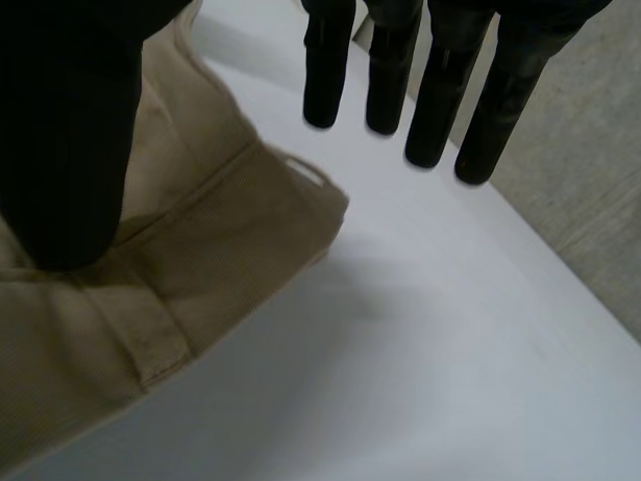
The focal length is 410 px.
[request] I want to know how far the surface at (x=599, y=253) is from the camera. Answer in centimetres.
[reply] 48.3 centimeters
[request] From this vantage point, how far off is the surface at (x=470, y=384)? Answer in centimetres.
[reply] 20.8 centimeters
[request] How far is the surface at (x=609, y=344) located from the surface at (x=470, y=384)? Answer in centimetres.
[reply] 26.0 centimeters
